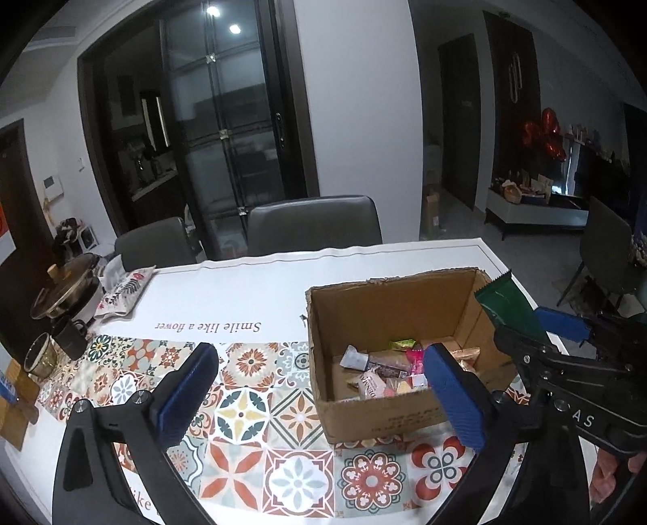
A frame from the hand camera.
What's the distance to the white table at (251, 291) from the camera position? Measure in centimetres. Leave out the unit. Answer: 54.8
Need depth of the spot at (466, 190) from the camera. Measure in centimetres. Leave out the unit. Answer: 251.2
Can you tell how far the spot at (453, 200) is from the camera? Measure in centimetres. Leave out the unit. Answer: 266.8
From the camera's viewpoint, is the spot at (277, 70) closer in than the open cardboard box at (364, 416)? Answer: no
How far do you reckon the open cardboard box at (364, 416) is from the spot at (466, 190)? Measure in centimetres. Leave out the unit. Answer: 310.4
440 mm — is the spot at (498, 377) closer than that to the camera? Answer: yes
